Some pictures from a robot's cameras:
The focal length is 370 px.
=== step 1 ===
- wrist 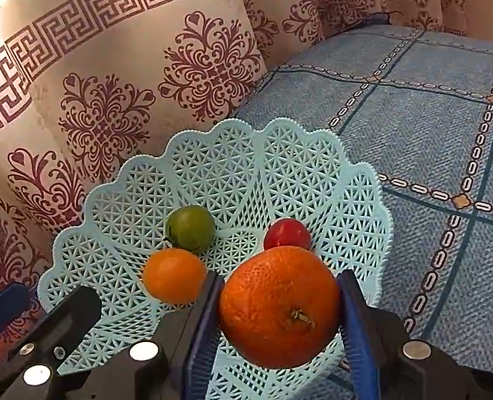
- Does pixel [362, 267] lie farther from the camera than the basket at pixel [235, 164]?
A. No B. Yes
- A. No
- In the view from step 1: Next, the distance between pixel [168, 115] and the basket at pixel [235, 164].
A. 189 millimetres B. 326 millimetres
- A. 189 millimetres
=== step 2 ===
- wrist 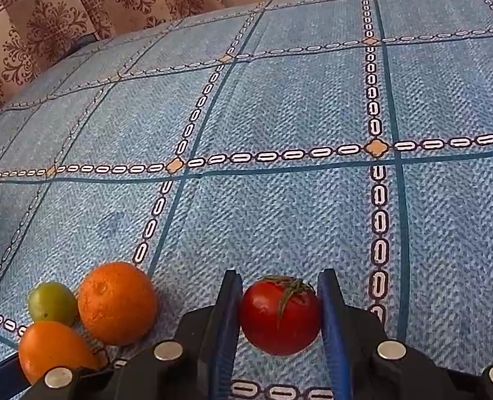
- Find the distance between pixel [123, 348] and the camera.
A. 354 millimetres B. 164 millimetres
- B. 164 millimetres
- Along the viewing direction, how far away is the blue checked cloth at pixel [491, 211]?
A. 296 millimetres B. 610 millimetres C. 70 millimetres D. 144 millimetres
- D. 144 millimetres
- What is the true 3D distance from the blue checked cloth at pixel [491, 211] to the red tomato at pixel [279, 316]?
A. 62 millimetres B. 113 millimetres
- B. 113 millimetres
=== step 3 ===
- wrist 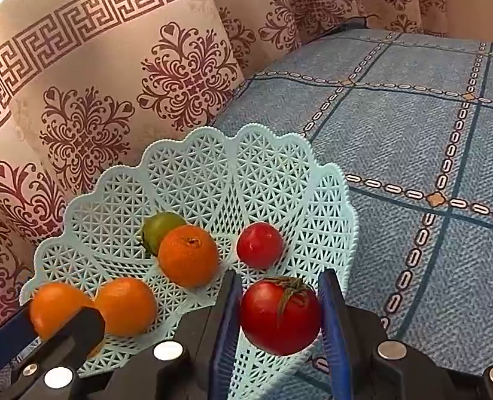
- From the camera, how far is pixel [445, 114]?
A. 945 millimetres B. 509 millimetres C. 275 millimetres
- C. 275 millimetres
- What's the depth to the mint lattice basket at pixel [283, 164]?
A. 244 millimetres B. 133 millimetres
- A. 244 millimetres
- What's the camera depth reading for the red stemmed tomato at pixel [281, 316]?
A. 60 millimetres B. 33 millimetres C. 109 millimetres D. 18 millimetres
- C. 109 millimetres
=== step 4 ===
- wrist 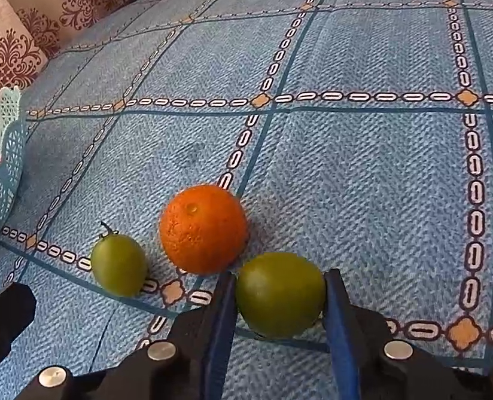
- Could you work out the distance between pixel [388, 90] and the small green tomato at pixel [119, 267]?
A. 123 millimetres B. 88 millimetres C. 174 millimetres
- C. 174 millimetres
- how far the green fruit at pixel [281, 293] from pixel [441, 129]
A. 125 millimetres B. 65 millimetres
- A. 125 millimetres
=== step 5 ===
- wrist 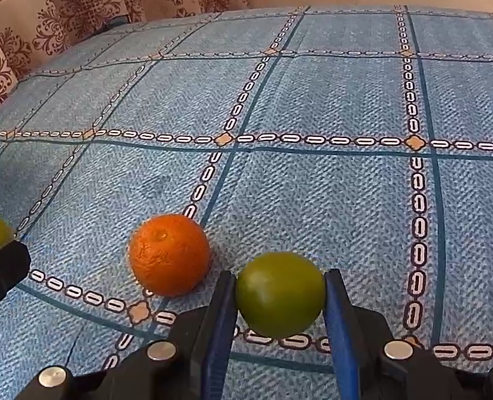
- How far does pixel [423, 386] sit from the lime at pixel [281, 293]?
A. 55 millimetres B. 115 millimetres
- A. 55 millimetres
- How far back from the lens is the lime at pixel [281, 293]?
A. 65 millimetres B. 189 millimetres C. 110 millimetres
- C. 110 millimetres
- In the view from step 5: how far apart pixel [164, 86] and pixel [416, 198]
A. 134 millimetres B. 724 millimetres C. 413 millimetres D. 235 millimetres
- D. 235 millimetres
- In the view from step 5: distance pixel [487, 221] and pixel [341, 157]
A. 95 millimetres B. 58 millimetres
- A. 95 millimetres
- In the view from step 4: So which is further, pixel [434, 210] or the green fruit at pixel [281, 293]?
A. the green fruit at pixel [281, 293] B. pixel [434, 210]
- B. pixel [434, 210]
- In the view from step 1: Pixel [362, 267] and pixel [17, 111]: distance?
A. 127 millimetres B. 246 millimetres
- B. 246 millimetres
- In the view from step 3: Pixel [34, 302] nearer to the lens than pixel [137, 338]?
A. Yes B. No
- A. Yes
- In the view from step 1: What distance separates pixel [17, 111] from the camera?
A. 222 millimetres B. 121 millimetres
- A. 222 millimetres
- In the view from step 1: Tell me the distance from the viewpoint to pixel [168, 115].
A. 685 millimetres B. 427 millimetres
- B. 427 millimetres
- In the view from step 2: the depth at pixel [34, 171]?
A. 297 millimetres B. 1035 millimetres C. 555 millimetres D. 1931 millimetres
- A. 297 millimetres
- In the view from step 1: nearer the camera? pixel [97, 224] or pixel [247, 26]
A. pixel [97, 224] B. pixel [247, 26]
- A. pixel [97, 224]
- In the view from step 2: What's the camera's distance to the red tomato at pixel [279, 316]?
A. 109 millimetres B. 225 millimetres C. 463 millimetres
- A. 109 millimetres
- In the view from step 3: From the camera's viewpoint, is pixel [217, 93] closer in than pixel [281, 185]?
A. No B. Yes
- A. No
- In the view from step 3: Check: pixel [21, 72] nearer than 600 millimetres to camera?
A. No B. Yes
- B. Yes
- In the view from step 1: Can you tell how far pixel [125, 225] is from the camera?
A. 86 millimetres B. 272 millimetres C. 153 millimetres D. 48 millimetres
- B. 272 millimetres
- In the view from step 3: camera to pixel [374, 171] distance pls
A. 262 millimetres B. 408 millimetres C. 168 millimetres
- A. 262 millimetres
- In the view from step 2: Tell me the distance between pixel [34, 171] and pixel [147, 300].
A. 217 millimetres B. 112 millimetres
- A. 217 millimetres
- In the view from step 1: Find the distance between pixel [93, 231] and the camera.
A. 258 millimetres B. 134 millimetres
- A. 258 millimetres
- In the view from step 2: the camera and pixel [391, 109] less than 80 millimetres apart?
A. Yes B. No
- B. No
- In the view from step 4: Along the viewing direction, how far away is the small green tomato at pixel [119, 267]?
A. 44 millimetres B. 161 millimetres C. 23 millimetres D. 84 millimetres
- B. 161 millimetres
